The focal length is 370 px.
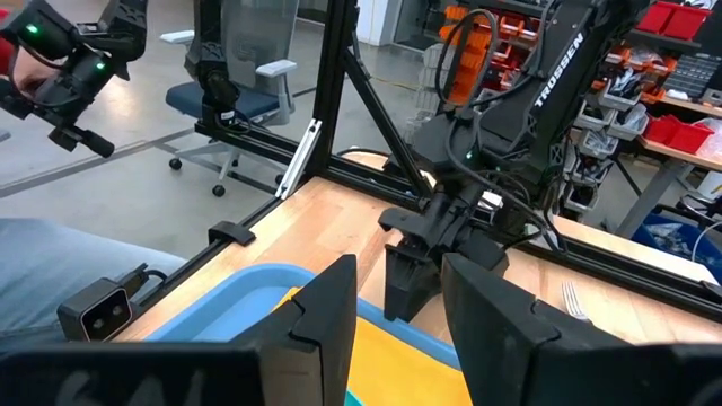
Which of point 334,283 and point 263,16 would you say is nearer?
point 334,283

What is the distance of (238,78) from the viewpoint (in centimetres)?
207.1

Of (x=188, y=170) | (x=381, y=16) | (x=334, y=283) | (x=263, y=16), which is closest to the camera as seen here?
(x=334, y=283)

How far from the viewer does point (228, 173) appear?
2.269 metres

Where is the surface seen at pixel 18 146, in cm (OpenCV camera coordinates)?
(-203.8, -35.2, 213.7)

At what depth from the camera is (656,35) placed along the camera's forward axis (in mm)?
1633

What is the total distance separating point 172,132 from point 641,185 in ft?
13.387

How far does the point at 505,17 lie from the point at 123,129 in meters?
2.556

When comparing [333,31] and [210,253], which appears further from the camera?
[333,31]

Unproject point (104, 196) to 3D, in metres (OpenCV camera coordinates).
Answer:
(-1.356, -0.045, 1.895)

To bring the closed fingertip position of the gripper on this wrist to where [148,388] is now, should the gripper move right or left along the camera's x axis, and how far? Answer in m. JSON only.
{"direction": "left", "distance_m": 0.032}

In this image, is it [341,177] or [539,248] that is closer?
[539,248]

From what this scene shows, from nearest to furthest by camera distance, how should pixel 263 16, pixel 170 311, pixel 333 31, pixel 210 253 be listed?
pixel 170 311 < pixel 210 253 < pixel 333 31 < pixel 263 16

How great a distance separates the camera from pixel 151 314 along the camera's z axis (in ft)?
1.226

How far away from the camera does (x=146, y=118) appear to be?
2.726 m

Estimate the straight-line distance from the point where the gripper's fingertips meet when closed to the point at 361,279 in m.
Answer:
0.380

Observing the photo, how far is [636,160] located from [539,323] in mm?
4498

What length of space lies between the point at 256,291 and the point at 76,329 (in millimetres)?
169

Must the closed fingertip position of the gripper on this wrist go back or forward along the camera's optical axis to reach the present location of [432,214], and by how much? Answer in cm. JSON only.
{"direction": "forward", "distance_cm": 30.1}

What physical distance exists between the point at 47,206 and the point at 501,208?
6.912 feet

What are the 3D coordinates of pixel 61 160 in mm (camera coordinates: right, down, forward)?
(-1747, -260, 2090)

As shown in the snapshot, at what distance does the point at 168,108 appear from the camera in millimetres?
2947

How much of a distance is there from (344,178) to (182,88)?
5.509 ft

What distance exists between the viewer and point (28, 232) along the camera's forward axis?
0.655m

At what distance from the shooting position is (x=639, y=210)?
88.64 inches

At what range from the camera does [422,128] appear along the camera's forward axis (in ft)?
1.269

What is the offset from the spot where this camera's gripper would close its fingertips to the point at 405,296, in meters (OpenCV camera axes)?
(0.037, 0.081, 0.291)
